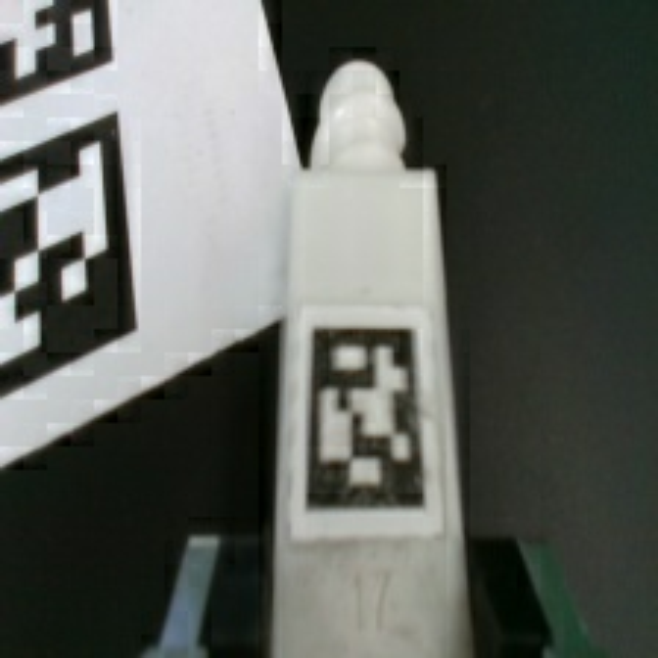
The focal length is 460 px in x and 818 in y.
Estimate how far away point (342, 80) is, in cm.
10.7
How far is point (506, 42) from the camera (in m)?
0.152
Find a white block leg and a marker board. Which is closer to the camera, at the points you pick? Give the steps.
White block leg: at (368, 295), depth ~ 7.9 cm
Marker board: at (118, 236), depth ~ 12.9 cm
Comparison: 7.9 < 12.9
Answer: white block leg
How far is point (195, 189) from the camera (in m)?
0.134
